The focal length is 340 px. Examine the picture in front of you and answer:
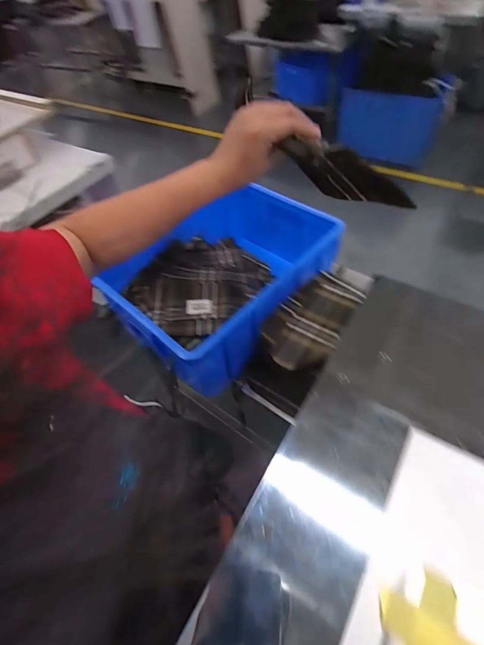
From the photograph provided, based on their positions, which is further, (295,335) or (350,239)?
(350,239)

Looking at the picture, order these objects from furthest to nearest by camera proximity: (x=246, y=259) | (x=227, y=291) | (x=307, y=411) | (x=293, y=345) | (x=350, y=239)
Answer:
(x=350, y=239) > (x=246, y=259) > (x=227, y=291) > (x=293, y=345) > (x=307, y=411)

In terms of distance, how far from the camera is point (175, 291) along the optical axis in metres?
0.89

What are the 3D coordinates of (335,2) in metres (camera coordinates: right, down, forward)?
(0.539, -1.847, 1.934)

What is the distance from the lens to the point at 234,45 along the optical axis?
2.19 metres

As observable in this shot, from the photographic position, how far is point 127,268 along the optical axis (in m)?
0.82

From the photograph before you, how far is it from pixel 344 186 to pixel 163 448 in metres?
0.47

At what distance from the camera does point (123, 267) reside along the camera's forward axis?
0.81 meters

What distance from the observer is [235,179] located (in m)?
0.45

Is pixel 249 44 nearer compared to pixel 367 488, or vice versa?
pixel 367 488

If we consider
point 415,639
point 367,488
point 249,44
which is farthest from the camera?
point 249,44

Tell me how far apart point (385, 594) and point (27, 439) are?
1.506 feet

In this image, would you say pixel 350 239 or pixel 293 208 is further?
pixel 350 239

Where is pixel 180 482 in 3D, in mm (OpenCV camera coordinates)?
(-89, 231, 484)

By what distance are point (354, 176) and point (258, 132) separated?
14.1 cm

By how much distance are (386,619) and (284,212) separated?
85.5 cm

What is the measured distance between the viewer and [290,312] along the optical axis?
2.340 ft

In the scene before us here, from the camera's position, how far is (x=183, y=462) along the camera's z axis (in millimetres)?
502

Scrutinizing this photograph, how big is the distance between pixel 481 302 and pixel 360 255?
0.58 meters

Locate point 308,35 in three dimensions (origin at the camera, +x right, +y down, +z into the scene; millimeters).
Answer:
(435, -1887, 2205)

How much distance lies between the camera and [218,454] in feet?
1.69

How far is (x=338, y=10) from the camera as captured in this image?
6.476 ft

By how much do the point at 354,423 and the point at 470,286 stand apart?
60.31 inches
